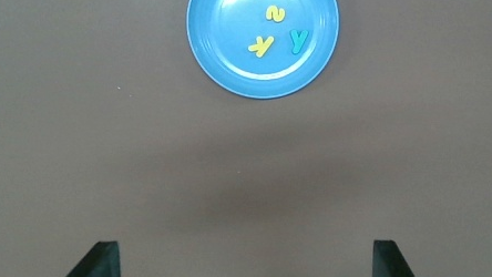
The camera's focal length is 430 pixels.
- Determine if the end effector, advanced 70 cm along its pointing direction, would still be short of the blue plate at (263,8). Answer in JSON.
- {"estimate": false}
